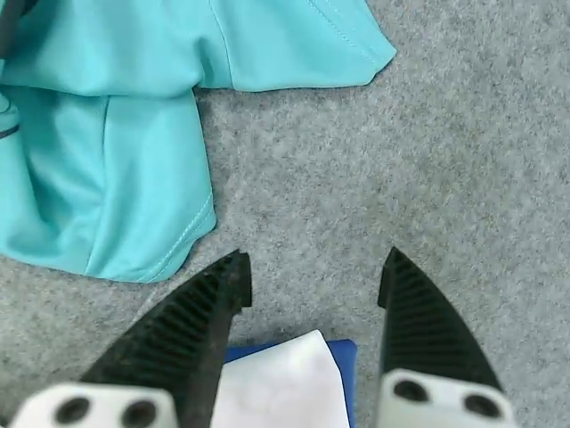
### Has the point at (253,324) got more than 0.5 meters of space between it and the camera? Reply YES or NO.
NO

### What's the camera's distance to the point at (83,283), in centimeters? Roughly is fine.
About 23 centimeters

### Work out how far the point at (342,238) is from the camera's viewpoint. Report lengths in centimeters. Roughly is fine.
About 26 centimeters

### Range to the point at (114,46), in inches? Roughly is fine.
About 8 inches

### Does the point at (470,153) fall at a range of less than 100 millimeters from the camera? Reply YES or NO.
NO

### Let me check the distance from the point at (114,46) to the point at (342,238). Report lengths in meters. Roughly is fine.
About 0.17 meters

